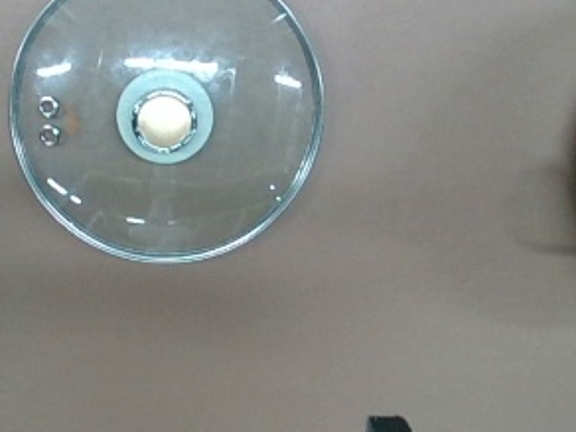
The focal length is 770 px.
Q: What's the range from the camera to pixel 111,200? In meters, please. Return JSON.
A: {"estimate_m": 0.592}
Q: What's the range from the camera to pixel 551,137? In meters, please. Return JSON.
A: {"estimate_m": 0.632}
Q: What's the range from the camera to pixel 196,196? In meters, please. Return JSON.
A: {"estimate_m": 0.602}
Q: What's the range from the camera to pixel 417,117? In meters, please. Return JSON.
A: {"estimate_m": 0.612}
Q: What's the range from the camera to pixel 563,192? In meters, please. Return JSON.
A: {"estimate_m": 0.644}
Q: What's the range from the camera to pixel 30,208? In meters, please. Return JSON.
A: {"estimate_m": 0.584}
